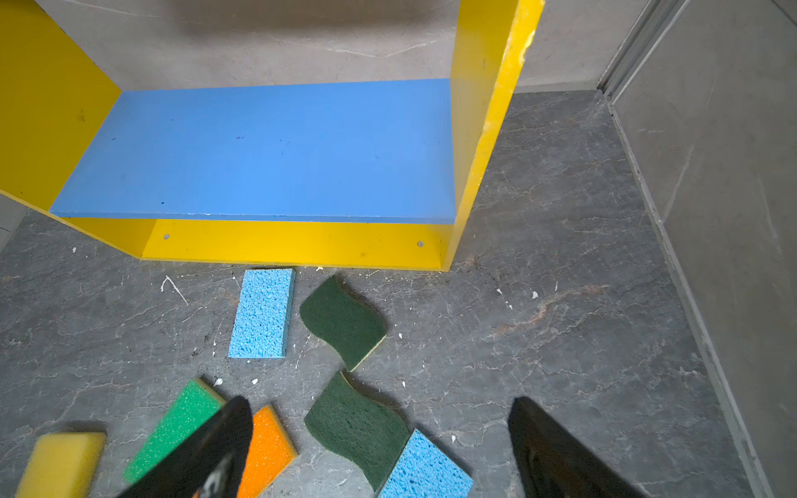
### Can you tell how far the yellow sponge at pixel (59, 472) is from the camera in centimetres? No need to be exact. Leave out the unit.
33

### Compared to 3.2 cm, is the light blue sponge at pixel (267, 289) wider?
Yes

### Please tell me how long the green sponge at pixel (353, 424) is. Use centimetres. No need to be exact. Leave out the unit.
11

